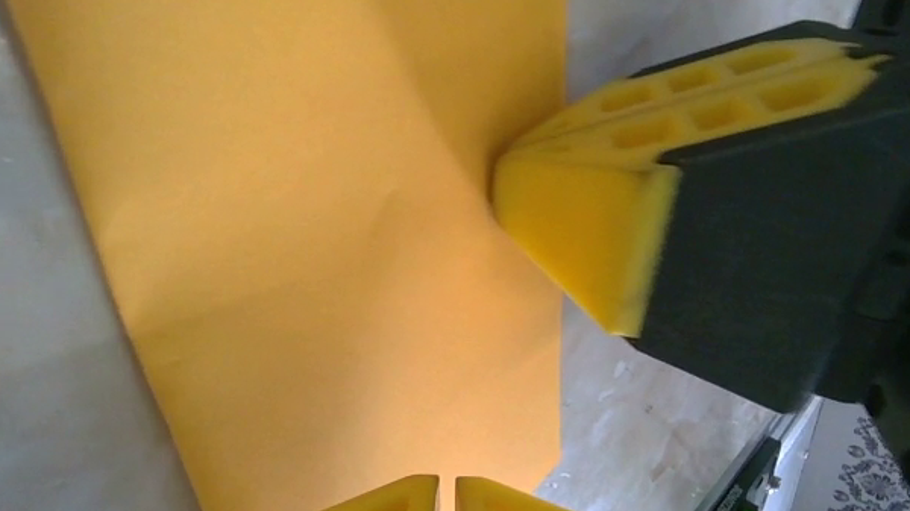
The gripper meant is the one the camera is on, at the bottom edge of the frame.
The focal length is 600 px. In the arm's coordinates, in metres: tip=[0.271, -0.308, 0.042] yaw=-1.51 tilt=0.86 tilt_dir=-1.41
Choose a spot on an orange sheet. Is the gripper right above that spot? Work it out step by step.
Orange sheet: at (287, 99)
Spot straight below the gripper: (341, 438)
Gap right in the image ≈ -0.005 m
Gap up in the image ≈ 0.060 m
Image right, in the arm's axes = (cos(yaw), sin(yaw)) = (cos(-1.51), sin(-1.51)) = (0.061, -0.998)
Image up, in the arm's axes = (-sin(yaw), cos(yaw)) = (0.998, 0.061)
Move = gap right × image right + gap up × image up = -0.005 × (0.061, -0.998) + 0.060 × (0.998, 0.061) = (0.060, 0.009) m
New position = tip + move = (0.271, -0.308) + (0.060, 0.009) = (0.331, -0.299) m
Length of the move = √(0.060² + 0.009²) = 0.061 m
Lined up (within 0.02 m)? 0.061 ≥ 0.02, so no
